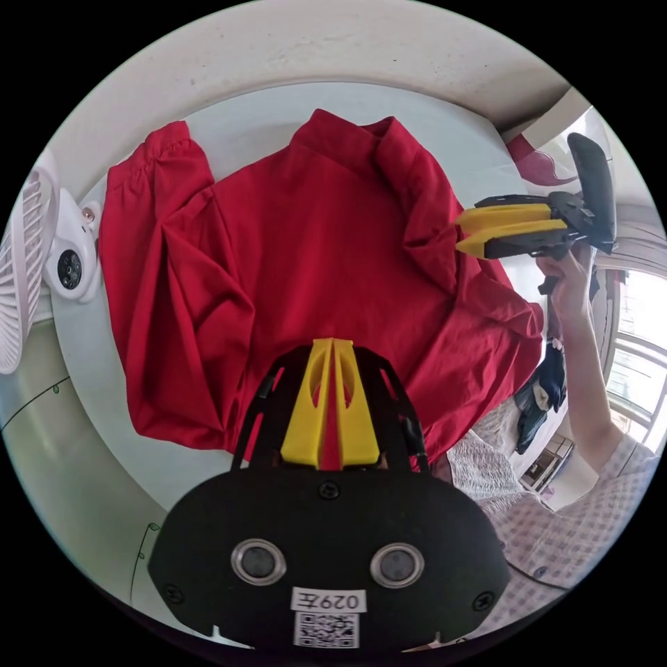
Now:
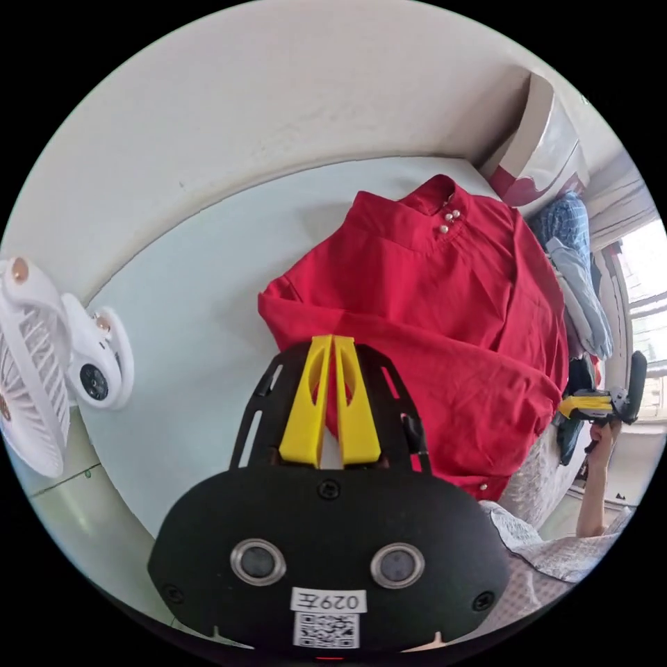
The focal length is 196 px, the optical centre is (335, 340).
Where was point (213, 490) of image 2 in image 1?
on the gripper
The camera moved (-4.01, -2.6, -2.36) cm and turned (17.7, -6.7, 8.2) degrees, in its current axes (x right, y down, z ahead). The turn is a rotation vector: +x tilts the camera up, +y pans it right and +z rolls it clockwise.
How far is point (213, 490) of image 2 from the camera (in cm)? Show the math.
In image 1: it moves with the camera, so can't triangulate
Depth ≈ 4.2 cm
